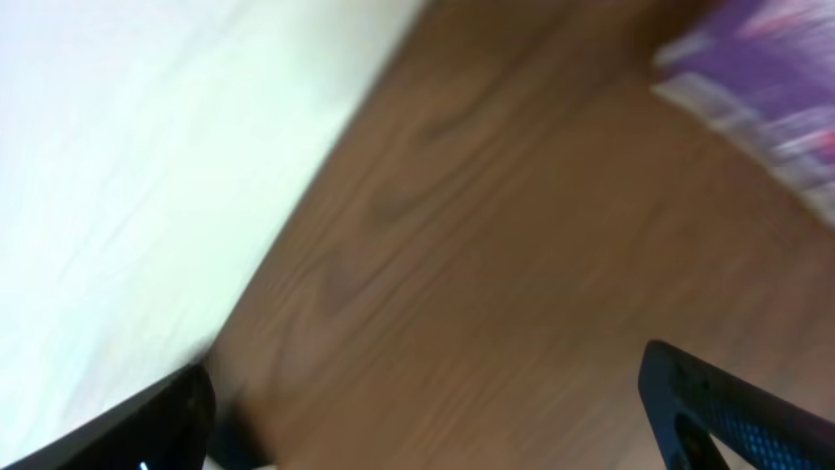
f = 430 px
does the purple package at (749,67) fall within 20 centimetres of gripper tips
True or false? False.
